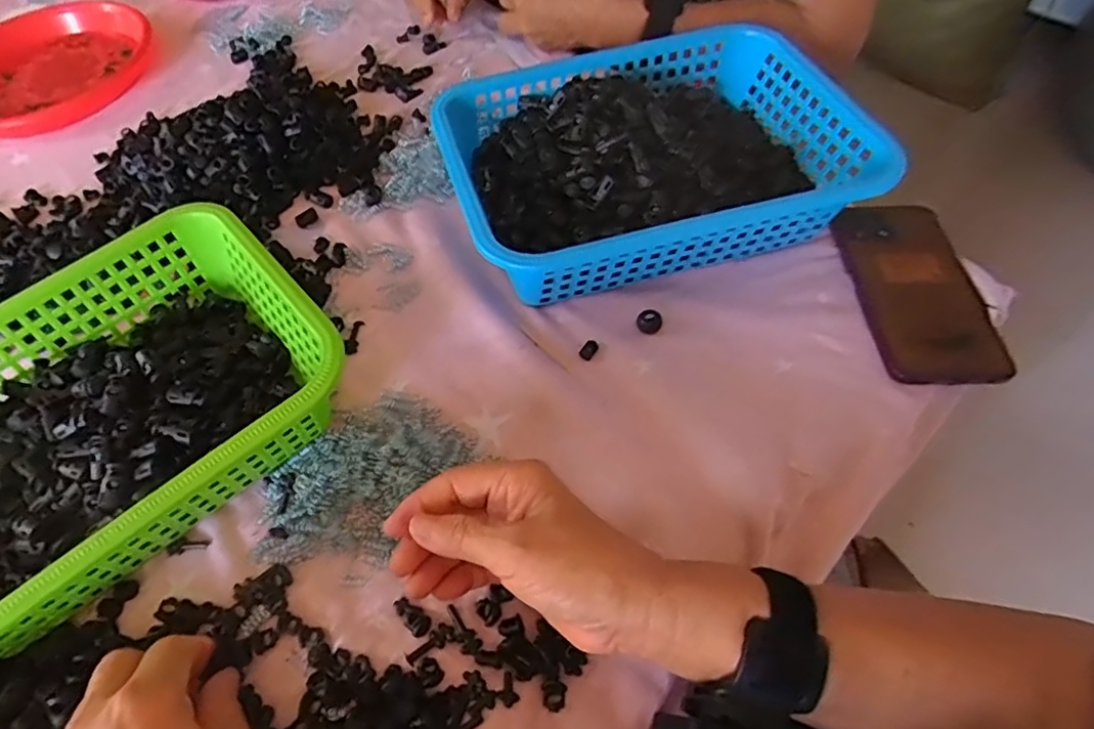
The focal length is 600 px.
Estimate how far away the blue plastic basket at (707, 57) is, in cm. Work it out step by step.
Opposite edges: (465, 226), (888, 129)
True span ≈ 34.4 cm
Span in pixels = sqrt((888 - 465)^2 + (226 - 129)^2) = 434 px
Depth = focal length * true span / span in pixels = 600 * 34.4 / 434 = 47.6 cm
